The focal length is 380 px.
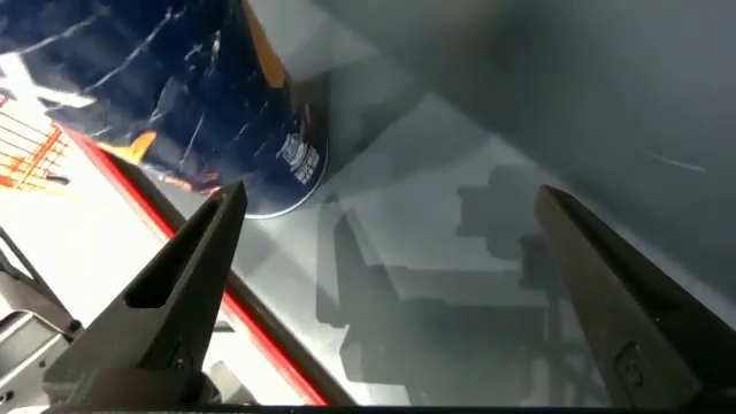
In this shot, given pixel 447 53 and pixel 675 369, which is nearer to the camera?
pixel 675 369

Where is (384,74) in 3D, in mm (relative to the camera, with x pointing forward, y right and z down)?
(216, 10, -76)

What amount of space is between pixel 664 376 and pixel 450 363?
109mm

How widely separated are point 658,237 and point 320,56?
201 mm

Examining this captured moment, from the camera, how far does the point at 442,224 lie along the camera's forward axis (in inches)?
7.42

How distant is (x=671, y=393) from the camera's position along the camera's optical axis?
68mm

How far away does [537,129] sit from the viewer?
197 mm

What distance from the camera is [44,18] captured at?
0.064 m

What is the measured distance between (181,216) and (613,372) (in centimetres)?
19.9

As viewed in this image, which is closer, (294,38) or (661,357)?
(661,357)

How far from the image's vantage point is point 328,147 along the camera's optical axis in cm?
20.7

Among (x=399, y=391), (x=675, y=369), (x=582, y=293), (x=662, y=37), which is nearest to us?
(x=675, y=369)

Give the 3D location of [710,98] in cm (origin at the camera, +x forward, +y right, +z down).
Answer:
(19.1, 17.6, -5.5)

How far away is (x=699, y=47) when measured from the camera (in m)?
0.199

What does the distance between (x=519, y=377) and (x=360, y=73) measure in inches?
6.98

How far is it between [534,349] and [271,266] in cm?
13.1

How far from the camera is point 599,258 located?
0.090 m

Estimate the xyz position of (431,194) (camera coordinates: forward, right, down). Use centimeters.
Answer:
(19.3, 3.4, -0.6)

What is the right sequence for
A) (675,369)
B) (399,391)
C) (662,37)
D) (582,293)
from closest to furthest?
(675,369) < (582,293) < (399,391) < (662,37)

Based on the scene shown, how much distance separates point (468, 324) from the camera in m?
0.174

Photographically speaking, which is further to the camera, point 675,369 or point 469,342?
point 469,342

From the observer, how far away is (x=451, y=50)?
215mm

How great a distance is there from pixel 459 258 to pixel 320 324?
0.075 metres
